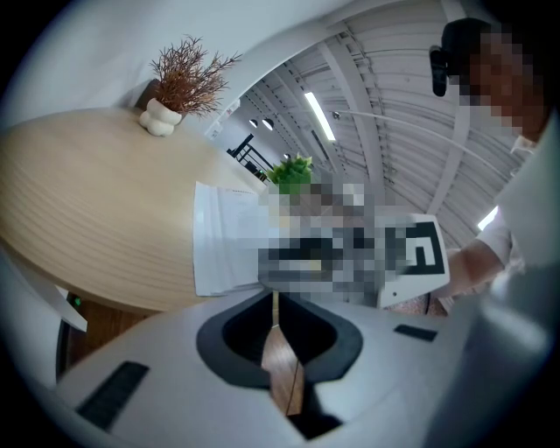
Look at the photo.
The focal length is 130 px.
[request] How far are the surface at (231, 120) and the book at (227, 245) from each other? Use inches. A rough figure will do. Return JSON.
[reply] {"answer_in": 227}
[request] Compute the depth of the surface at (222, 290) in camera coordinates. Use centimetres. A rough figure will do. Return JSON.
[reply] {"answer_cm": 14}
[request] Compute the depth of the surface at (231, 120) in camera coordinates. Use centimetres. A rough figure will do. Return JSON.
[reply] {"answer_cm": 408}
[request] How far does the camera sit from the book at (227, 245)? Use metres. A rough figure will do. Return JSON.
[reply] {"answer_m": 0.20}
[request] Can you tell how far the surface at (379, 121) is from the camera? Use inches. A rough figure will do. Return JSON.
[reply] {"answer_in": 66}
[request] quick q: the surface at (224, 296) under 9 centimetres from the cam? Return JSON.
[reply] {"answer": false}
